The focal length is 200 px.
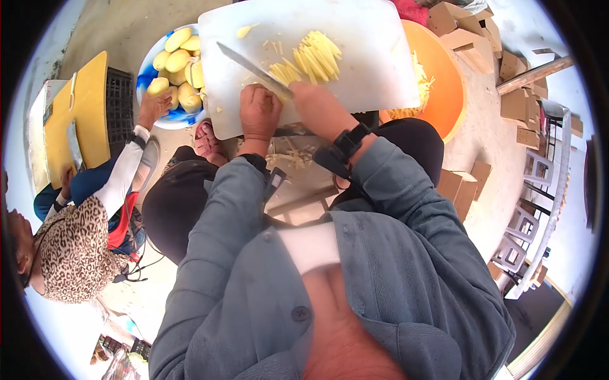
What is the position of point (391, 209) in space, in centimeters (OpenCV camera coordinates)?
(14.7, 4.1, 29.3)

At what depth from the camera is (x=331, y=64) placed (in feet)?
1.238

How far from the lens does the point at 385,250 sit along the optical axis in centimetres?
18.4

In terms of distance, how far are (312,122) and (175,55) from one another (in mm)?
552

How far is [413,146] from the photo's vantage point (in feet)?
1.056

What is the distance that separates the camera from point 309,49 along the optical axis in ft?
1.182

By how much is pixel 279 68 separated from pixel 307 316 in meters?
0.438

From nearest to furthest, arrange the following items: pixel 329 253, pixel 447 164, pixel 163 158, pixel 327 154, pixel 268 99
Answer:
1. pixel 329 253
2. pixel 327 154
3. pixel 268 99
4. pixel 163 158
5. pixel 447 164

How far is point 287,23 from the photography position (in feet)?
1.133

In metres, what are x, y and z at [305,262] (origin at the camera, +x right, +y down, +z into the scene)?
(0.004, 0.076, 0.179)

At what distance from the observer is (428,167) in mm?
320

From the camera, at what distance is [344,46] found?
381 mm

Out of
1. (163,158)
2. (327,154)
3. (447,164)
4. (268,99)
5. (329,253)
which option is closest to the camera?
(329,253)

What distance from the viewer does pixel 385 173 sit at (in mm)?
280

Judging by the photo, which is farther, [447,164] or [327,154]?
[447,164]

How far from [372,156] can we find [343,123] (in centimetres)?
6.8

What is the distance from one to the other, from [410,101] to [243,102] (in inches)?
17.32

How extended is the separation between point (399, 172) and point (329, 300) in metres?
0.212

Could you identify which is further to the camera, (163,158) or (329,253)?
(163,158)

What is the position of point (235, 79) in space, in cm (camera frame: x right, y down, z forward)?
(-15.0, -23.7, 37.5)

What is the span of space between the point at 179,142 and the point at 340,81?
0.619m

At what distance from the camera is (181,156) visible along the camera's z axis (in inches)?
16.76
